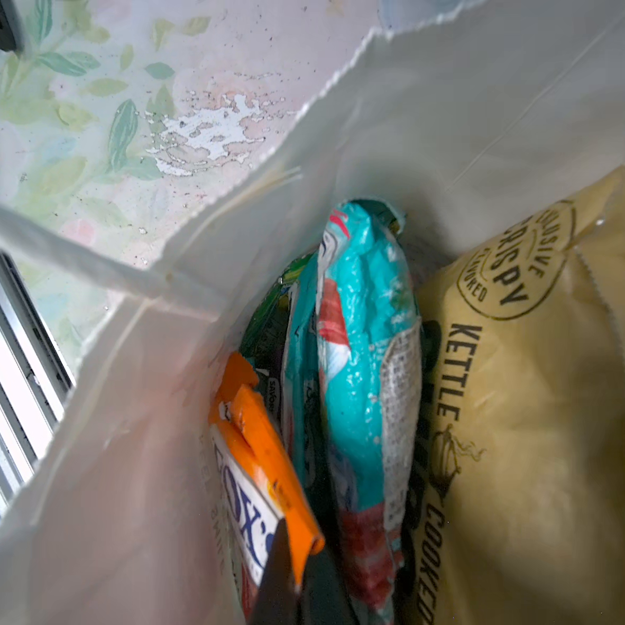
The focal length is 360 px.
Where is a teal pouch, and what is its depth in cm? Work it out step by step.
Pixel: (359, 357)
Edge pixels: (324, 419), (417, 417)
Size in pixels = √((417 − 324)² + (419 − 417)²) = 93 px
Physical size ≈ 2.9 cm
Depth = focal length × physical size ÷ size in pixels = 360 × 2.9 ÷ 93 = 11.2 cm
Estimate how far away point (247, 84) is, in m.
0.338
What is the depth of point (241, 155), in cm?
33.5
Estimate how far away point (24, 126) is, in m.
0.330
